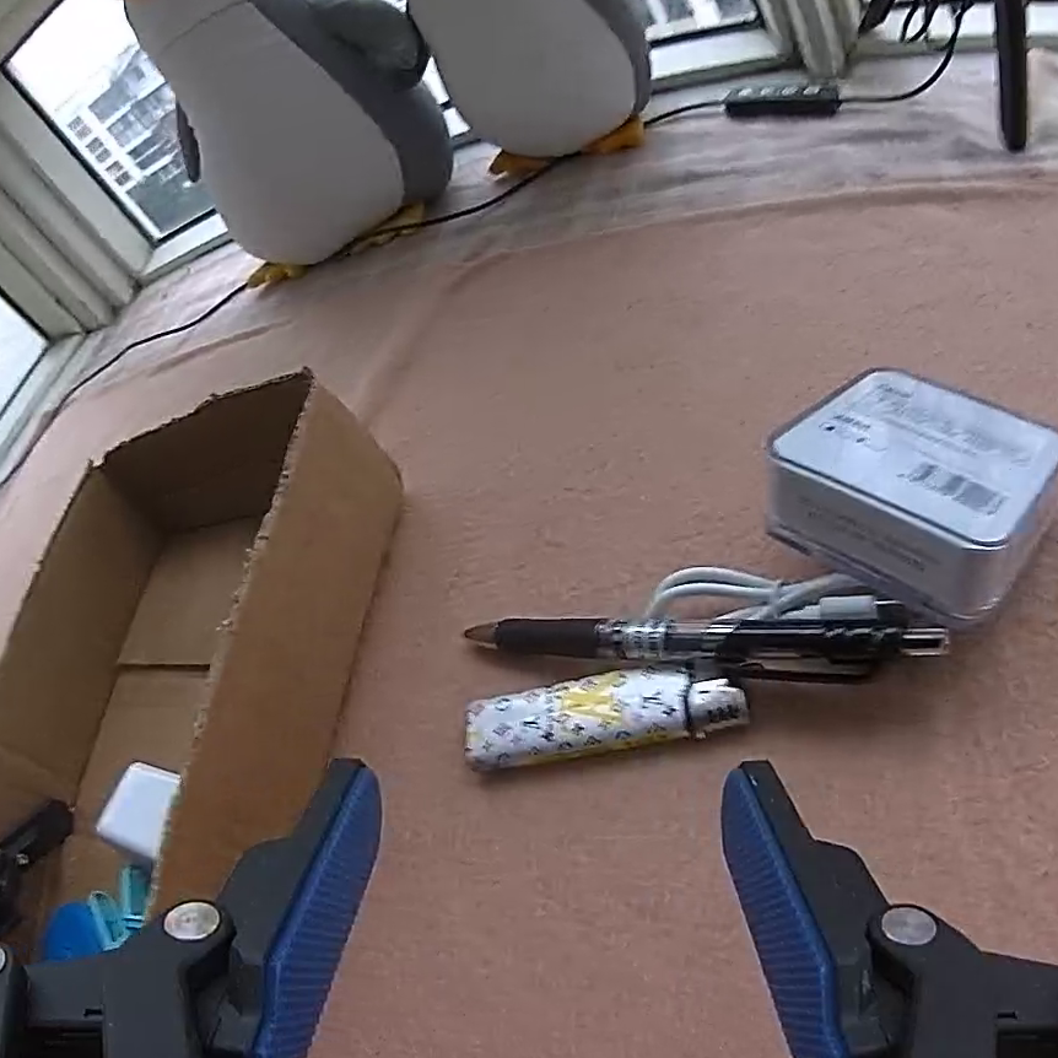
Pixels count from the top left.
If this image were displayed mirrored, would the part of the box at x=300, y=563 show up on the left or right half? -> right
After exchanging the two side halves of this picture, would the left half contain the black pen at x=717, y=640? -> yes
